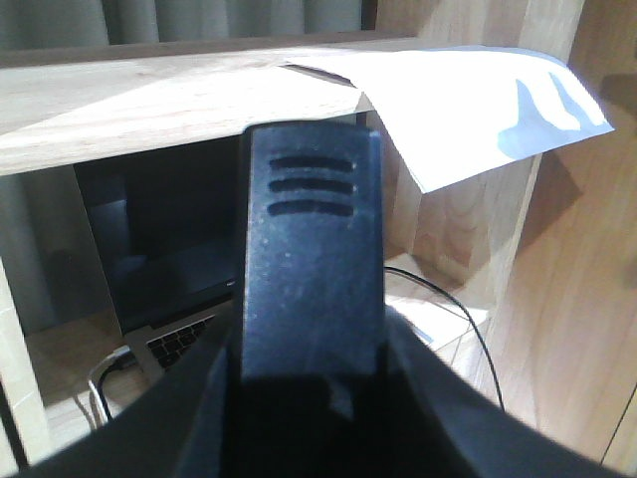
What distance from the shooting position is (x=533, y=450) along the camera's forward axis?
6.0 cm

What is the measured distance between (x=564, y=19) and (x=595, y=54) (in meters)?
0.09

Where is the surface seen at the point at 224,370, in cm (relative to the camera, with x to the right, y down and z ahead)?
(-1.4, 2.7, 8.4)

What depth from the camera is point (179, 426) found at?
0.224 ft

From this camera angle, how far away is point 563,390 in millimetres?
727

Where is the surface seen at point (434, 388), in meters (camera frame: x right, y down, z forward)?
(0.020, 0.027, 0.076)

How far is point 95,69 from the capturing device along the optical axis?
1.365 ft

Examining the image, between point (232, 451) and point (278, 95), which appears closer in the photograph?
point (232, 451)

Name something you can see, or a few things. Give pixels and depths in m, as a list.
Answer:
- stapler [311, 250]: 0.092 m

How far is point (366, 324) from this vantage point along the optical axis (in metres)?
0.09

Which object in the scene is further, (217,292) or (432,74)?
(217,292)

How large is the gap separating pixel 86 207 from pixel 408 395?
528 mm

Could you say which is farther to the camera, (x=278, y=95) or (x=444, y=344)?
(x=444, y=344)

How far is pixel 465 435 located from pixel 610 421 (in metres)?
0.79

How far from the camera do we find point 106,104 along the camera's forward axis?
32.4 centimetres

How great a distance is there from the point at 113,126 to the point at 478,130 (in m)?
0.29

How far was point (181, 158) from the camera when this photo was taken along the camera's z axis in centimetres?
58.4

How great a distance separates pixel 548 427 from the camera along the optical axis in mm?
764
